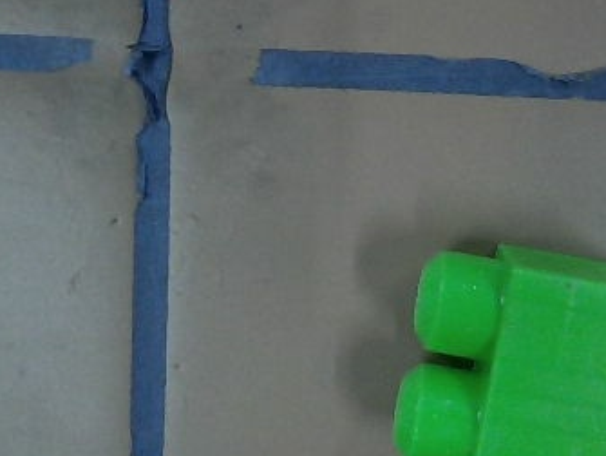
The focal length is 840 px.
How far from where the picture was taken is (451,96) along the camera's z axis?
226 millimetres

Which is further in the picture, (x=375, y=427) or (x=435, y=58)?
(x=375, y=427)

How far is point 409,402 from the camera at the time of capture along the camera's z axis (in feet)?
0.715

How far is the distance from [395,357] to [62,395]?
0.319ft

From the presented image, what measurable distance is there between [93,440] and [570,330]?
142 millimetres

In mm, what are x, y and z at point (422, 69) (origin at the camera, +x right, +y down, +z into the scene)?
(32, -43, 225)

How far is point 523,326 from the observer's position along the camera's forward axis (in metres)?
0.202

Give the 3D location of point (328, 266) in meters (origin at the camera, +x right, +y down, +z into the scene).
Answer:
(0.007, 0.011, 0.238)

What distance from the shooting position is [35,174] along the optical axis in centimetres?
24.1

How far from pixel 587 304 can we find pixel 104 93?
0.459 ft

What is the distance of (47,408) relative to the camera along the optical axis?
0.254 metres

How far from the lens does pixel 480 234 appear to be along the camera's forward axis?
23.2 centimetres

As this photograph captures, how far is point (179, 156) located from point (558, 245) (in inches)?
4.26

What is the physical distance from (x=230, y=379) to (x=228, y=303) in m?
0.022

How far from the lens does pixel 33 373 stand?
252mm

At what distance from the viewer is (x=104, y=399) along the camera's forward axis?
25.2 cm

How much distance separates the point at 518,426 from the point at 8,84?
0.536 feet

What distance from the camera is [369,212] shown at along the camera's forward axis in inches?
9.23

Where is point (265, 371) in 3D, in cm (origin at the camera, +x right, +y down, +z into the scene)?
(-1.1, 4.1, 24.6)
